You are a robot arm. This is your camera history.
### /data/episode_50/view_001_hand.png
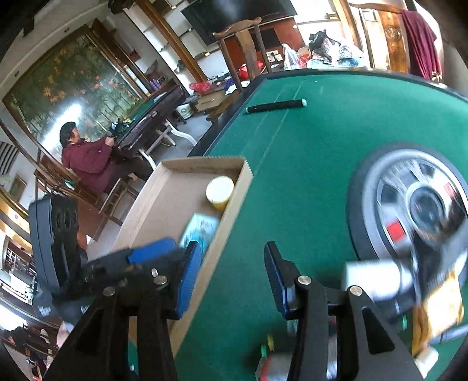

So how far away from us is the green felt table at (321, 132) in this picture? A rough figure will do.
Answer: ~0.3 m.
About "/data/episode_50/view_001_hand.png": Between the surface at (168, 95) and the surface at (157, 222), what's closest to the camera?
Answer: The surface at (157, 222).
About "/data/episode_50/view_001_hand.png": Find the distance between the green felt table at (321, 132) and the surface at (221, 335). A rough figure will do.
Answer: ~0.3 m.
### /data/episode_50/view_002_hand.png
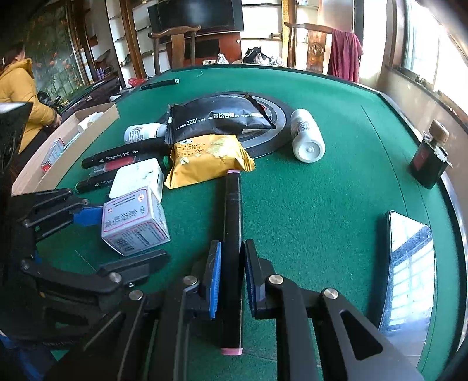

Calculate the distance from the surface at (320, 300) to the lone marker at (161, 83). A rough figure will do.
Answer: ~0.6 m.
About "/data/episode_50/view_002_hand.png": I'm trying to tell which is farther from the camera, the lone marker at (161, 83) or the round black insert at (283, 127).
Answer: The lone marker.
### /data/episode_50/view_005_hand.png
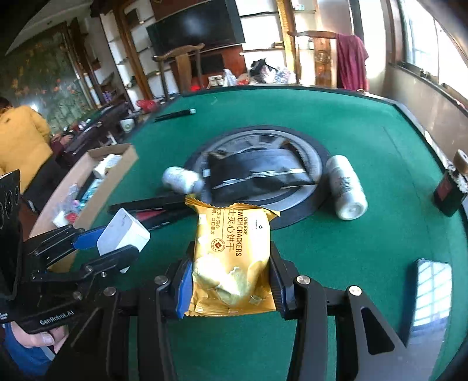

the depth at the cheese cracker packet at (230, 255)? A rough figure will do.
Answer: ~0.1 m.
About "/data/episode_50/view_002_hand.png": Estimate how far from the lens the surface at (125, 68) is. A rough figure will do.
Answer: ~2.0 m.
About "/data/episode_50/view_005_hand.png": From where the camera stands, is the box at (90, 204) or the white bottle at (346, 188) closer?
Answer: The white bottle.
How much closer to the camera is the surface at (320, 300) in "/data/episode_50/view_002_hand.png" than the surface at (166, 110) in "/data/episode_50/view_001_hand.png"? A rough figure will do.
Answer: 1.4 m.
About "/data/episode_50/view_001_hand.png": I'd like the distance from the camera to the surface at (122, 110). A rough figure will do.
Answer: ~2.3 m.
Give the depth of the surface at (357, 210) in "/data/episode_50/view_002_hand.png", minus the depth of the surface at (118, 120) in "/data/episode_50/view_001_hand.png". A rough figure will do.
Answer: -2.1 m.
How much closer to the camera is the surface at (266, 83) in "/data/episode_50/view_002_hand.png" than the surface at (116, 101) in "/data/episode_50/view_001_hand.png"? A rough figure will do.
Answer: 1.8 m.
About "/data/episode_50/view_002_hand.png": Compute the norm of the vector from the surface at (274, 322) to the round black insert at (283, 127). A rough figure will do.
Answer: ~0.2 m.
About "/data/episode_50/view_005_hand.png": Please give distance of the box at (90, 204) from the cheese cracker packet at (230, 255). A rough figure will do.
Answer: ~0.3 m.
